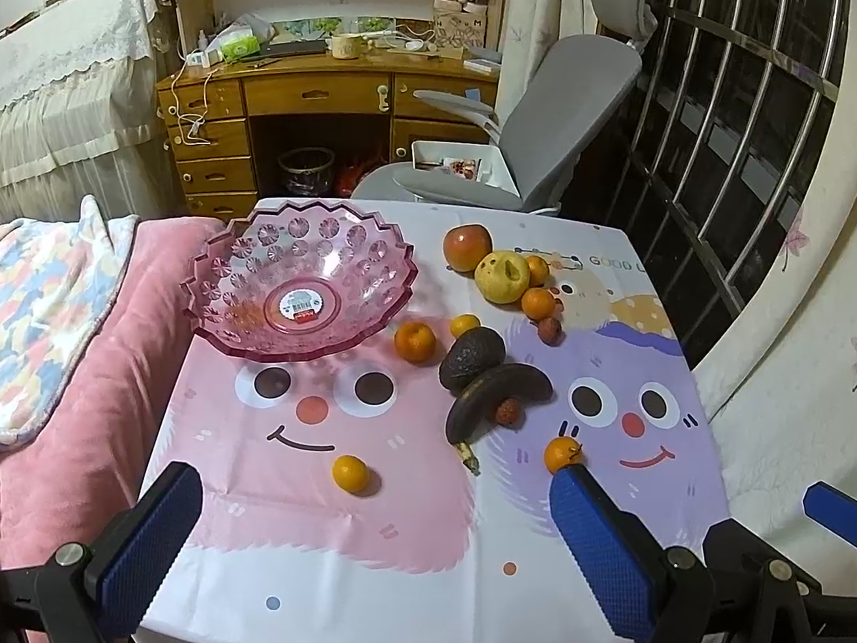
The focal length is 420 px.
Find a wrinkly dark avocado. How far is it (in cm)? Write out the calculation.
Position in the image: (470, 358)
Edge pixels: (456, 339), (481, 374)
Apparent size = sqrt((481 - 456)^2 + (374 - 339)^2) = 43 px
Actual size ≈ 4.5 cm
Distance = focal length * actual size / apparent size = 420 * 4.5 / 43 = 44.0 cm
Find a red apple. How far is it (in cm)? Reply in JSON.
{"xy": [467, 247], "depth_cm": 52.8}
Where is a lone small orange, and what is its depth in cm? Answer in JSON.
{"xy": [351, 474], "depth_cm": 36.6}
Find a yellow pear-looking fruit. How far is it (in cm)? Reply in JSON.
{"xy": [501, 278], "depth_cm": 49.0}
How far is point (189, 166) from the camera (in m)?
1.383
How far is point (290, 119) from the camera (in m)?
1.584
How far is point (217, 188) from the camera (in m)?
1.463
